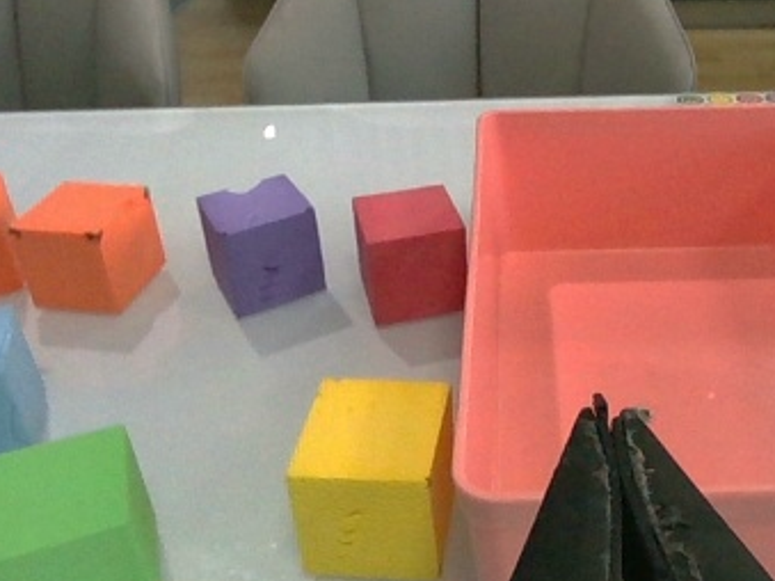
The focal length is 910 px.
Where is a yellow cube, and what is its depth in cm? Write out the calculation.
Location: (369, 476)
Opposite edges: (370, 380), (370, 577)
Size in pixels = 577 - 380 = 197 px
True size ≈ 8.5 cm
Distance = focal length × true size / size in pixels = 910 × 8.5 / 197 = 39.3 cm
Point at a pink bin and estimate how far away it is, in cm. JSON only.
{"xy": [755, 275], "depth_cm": 59.2}
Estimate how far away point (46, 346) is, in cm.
55.2
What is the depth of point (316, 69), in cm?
98.9
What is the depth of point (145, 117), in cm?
84.7
